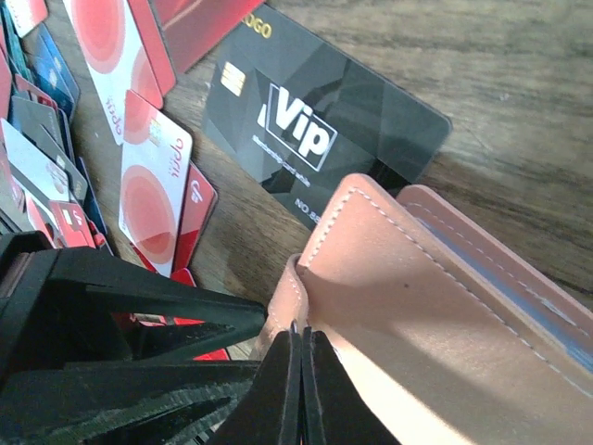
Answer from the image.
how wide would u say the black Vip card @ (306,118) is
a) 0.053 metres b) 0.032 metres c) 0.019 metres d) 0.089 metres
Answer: a
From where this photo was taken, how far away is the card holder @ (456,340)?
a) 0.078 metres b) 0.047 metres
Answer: a
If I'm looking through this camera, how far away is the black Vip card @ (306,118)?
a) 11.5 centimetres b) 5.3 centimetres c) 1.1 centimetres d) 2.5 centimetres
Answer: a
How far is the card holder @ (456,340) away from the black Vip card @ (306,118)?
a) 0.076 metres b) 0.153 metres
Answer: a
